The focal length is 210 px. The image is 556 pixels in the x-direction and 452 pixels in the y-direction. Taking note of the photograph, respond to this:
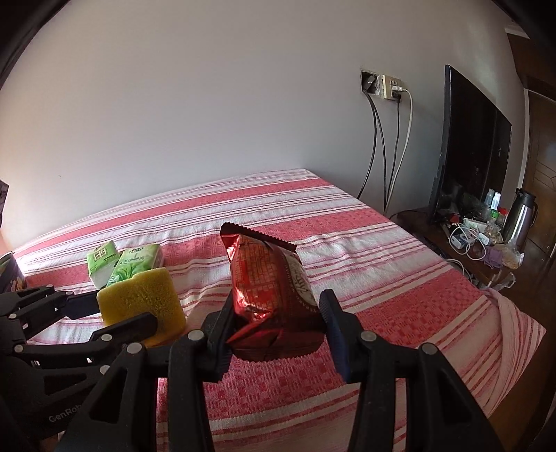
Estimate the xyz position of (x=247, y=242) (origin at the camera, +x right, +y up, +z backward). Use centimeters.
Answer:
(-1.7, -0.2, -11.0)

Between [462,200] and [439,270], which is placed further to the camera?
[462,200]

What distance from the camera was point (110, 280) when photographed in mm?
158

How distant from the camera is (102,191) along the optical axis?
0.40m

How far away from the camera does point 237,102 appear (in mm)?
416

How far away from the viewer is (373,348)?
6.7cm

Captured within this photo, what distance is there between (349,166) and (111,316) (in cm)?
64.4

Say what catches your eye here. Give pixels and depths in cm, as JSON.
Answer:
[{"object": "shiny red foil snack packet", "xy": [271, 292], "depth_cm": 9.2}]

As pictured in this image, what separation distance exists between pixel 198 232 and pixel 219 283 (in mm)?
120

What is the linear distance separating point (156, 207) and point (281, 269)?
0.38 m

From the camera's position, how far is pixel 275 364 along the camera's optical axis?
0.12 meters

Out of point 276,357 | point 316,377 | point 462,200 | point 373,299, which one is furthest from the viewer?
point 462,200

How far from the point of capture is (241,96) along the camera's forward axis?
16.23 inches

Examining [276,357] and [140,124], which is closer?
[276,357]

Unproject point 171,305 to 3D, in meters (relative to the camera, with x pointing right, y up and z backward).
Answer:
(-0.083, -0.050, -0.142)

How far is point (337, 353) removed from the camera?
0.08 metres

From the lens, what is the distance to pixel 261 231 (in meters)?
0.28

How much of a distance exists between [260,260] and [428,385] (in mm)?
92
